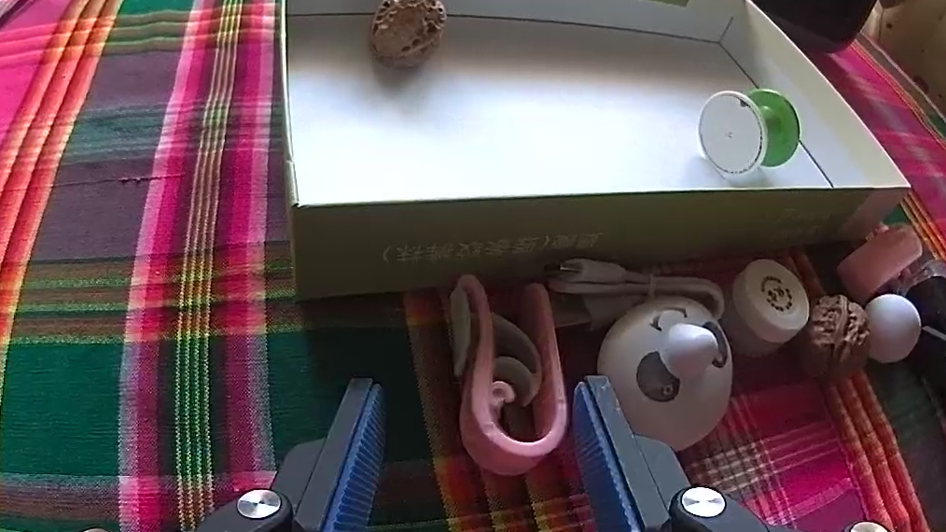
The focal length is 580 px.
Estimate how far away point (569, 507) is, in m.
0.127
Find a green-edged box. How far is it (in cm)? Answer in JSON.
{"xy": [541, 140], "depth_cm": 20.5}
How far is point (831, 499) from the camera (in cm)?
13.9
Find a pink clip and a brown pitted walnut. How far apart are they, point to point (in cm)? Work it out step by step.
Pink clip: pixel (489, 443), depth ≈ 11.8 cm
Brown pitted walnut: pixel (407, 26), depth ≈ 19.6 cm
Difference in the image plane ≈ 12.5 cm
Depth difference = 19.6 - 11.8 = 7.8 cm
Total distance = sqrt(difference in the image plane^2 + depth difference^2) = sqrt(12.5^2 + 7.8^2) = 14.7 cm
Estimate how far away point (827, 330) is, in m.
0.155
